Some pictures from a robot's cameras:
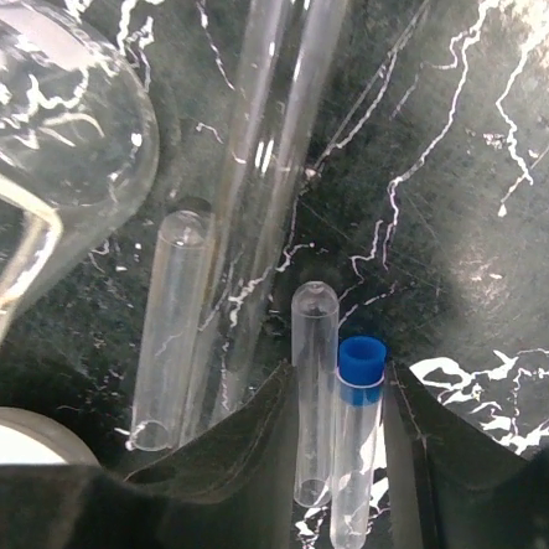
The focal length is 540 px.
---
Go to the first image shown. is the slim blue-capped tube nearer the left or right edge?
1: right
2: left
1
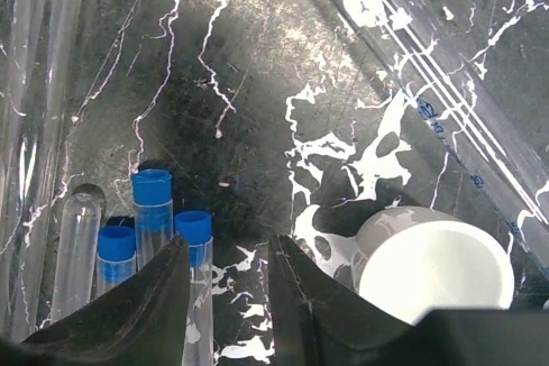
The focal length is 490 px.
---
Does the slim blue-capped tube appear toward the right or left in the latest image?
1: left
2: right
1
